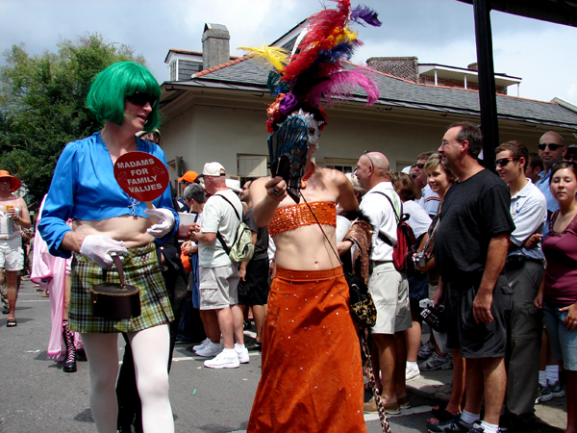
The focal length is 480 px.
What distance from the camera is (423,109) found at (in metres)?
13.0

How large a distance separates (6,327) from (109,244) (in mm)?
6568

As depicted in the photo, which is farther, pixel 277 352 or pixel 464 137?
pixel 464 137

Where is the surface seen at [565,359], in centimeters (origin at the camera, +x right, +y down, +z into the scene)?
(191, 98, 328)

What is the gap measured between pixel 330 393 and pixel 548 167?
4785 mm

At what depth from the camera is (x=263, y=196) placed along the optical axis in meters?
2.71

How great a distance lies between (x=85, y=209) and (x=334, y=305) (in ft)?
4.67

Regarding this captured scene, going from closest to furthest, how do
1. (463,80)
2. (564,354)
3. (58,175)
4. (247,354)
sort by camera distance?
(58,175) → (564,354) → (247,354) → (463,80)

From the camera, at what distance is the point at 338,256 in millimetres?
2863

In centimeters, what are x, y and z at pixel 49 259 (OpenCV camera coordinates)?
(-274, 49, 546)

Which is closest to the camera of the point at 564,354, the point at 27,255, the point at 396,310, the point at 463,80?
the point at 564,354

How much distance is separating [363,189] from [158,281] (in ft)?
8.92

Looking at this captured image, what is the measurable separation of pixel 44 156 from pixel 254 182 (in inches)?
857

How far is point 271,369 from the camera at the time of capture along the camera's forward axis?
2740 mm

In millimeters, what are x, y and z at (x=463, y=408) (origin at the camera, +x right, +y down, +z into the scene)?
(1370, 1506, 3740)

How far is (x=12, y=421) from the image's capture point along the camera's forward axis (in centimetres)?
371

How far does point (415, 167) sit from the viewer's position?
6.54 meters

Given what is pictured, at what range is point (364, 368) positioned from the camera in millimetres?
2924

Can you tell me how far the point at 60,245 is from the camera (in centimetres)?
231

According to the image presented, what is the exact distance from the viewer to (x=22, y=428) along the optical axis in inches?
141

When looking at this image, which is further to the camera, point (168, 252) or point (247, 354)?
point (247, 354)

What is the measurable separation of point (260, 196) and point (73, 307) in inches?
44.7

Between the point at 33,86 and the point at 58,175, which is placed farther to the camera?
the point at 33,86
